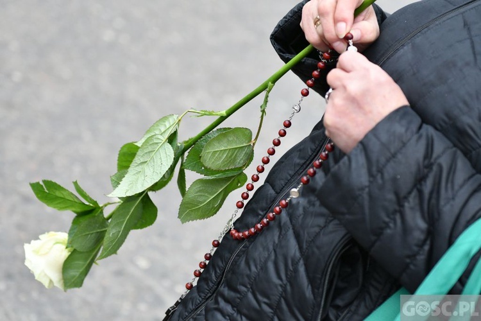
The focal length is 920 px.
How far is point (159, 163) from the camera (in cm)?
78.2
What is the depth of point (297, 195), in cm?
70.6
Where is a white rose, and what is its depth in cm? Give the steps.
Location: (47, 258)
Endpoints: (45, 287), (49, 232)
Apparent span = √((49 - 45)² + (287 - 232)²) = 55 px
Physical span ≈ 5.2 cm
Distance from the camera = focal length × physical span / apparent span = 920 × 5.2 / 55 = 87.0 cm
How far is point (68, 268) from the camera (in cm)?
87.2
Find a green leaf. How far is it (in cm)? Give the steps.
Location: (121, 225)
Endpoints: (99, 259), (145, 192)
Apparent span = √((145 - 99)² + (259 - 192)²) = 81 px
Physical span ≈ 7.3 cm
Distance from the camera = focal length × physical span / apparent span = 920 × 7.3 / 81 = 82.9 cm
